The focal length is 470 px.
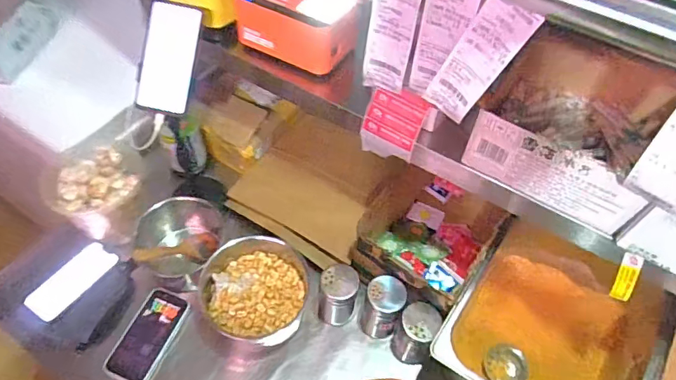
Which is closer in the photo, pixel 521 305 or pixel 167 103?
pixel 167 103

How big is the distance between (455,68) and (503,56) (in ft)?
0.189

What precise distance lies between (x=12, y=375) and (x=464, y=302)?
1515 millimetres

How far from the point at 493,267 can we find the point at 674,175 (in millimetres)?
463

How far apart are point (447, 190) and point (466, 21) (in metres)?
0.521

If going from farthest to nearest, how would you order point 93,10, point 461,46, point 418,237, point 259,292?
1. point 93,10
2. point 418,237
3. point 259,292
4. point 461,46

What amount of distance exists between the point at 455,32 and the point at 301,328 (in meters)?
0.565

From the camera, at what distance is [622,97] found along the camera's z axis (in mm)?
656

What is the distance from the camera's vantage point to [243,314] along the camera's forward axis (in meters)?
0.755

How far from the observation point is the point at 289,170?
96.4 cm

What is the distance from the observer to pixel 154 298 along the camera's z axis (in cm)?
81.6

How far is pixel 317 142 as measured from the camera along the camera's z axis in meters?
0.979

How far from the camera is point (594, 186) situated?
21.29 inches

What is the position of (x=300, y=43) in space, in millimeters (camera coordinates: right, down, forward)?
(-57, -221, 713)

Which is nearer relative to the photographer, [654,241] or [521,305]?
[654,241]

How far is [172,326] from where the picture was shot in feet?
2.615

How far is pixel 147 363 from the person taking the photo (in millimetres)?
761

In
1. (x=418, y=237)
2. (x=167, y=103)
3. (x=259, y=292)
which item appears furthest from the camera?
(x=418, y=237)

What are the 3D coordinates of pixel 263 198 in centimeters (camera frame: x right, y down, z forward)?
(-14.7, 1.7, 93.8)

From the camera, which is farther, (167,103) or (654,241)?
(167,103)

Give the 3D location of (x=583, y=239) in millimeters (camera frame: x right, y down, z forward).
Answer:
(432, 87, 831)

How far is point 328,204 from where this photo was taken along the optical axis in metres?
0.951

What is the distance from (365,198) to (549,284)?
37.4 centimetres
